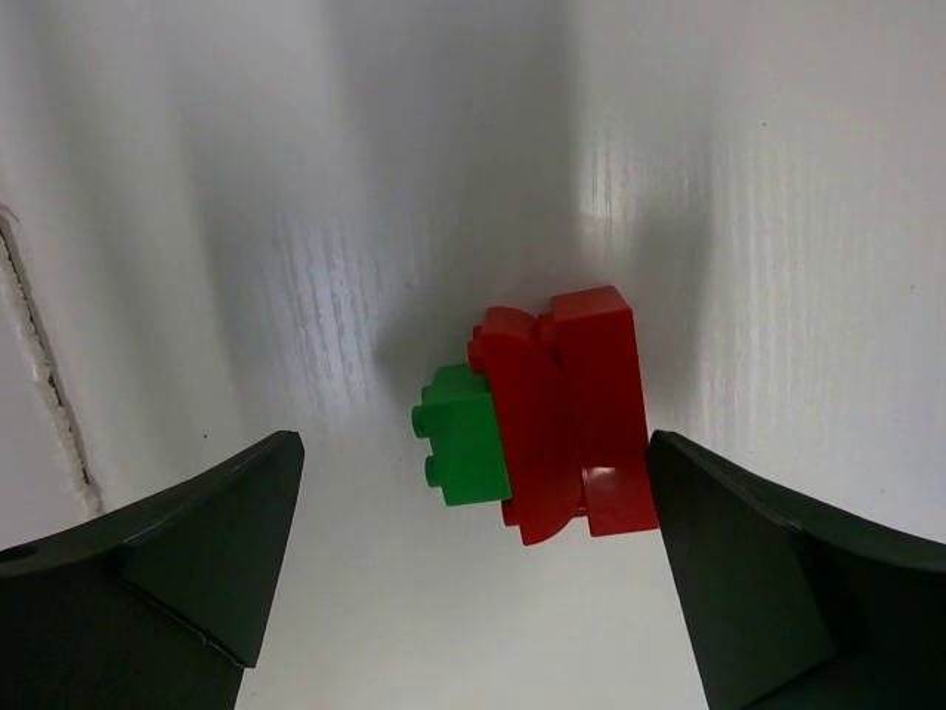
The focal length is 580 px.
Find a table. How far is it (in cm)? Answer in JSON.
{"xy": [297, 222], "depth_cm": 17.1}
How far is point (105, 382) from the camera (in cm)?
19.0
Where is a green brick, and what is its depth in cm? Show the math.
Location: (466, 441)
Edge pixels: (443, 367), (471, 503)
Apparent span = sqrt((471 - 443)^2 + (503 - 367)^2) = 139 px
Real span ≈ 4.1 cm
Depth = focal length * real span / apparent span = 580 * 4.1 / 139 = 17.1 cm
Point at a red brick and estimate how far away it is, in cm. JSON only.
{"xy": [577, 401], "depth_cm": 15.0}
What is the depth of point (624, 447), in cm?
15.3
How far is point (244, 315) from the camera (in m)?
0.181
